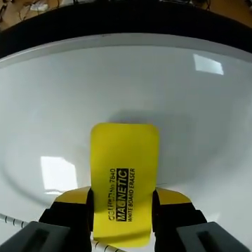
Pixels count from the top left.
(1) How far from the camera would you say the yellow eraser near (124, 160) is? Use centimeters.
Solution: 9.4 cm.
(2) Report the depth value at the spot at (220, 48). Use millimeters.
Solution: Close to 133 mm.
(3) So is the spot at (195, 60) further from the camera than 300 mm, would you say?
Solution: nope
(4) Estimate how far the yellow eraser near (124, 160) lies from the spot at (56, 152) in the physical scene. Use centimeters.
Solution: About 7.5 cm apart.
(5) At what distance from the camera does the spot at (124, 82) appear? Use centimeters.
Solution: Roughly 13.1 cm from the viewpoint.
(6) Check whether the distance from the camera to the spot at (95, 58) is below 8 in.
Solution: yep
